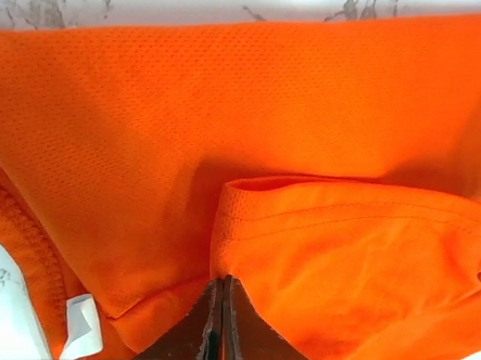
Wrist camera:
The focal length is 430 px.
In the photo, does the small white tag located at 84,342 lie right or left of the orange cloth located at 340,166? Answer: left
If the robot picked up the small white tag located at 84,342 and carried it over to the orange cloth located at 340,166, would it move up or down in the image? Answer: up
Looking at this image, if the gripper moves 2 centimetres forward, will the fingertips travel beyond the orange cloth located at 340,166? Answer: no
